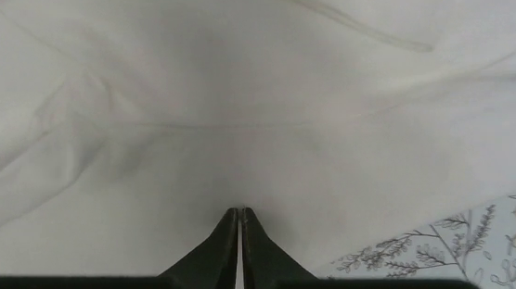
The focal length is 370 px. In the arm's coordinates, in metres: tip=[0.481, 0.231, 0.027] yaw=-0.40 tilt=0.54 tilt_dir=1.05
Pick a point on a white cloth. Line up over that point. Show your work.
White cloth: pixel (212, 94)
Going straight down, the gripper lands at: (238, 208)
Gap right in the image ≈ -0.010 m
Gap up in the image ≈ 0.049 m
Image right, in the arm's axes = (cos(yaw), sin(yaw)) = (cos(-0.40), sin(-0.40)) = (0.921, -0.389)
Image up, in the arm's axes = (-sin(yaw), cos(yaw)) = (0.389, 0.921)
Move = gap right * image right + gap up * image up = -0.010 * (0.921, -0.389) + 0.049 * (0.389, 0.921) = (0.010, 0.049) m
New position = tip + move = (0.481, 0.231) + (0.010, 0.049) = (0.491, 0.280) m
Length of the move = sqrt(0.010^2 + 0.049^2) = 0.050 m
Lined up to begin with (within 0.02 m)? 0.050 >= 0.02, so no
